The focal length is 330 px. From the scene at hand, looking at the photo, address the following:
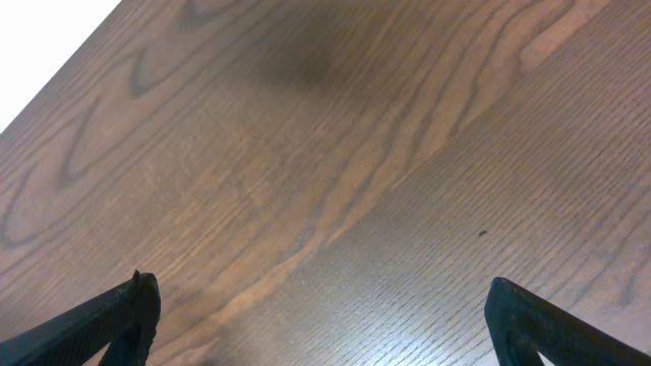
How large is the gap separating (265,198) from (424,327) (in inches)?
7.08

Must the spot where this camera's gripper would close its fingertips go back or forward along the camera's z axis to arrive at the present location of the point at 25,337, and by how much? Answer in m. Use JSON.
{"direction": "back", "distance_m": 0.035}

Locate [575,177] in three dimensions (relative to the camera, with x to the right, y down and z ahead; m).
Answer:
(0.200, -0.003, 0.258)

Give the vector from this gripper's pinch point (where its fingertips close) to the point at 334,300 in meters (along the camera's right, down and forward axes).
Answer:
(0.011, 0.071, 0.200)

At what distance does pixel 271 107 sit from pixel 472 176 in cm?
19.2

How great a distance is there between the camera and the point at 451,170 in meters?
0.279

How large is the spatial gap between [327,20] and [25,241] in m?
0.412

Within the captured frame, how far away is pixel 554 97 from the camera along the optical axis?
264mm

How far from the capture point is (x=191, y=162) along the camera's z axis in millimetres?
333

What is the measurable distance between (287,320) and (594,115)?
12.17 inches

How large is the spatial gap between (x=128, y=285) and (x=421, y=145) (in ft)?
0.820

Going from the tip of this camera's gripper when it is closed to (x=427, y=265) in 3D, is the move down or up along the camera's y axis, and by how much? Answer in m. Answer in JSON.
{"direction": "down", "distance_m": 0.037}

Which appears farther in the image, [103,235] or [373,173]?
[103,235]

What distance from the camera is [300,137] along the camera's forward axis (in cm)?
30.9

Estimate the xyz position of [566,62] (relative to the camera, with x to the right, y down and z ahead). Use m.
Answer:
(0.197, -0.096, 0.264)

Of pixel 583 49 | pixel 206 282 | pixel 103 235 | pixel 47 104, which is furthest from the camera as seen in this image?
pixel 47 104

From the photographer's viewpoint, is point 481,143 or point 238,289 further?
point 238,289

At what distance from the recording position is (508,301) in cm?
8.5

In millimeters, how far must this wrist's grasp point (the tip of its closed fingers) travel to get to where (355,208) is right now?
202

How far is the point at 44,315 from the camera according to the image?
1.188 feet

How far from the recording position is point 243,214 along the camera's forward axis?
317 mm

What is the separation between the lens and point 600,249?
25.2 centimetres

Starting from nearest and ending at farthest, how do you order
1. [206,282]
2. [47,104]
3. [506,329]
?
[506,329], [206,282], [47,104]

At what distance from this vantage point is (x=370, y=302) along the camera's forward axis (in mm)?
288

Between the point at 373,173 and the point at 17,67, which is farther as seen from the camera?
the point at 17,67

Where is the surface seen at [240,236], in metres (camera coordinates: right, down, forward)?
(-0.079, 0.053, 0.317)

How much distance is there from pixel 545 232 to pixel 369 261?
14.3 cm
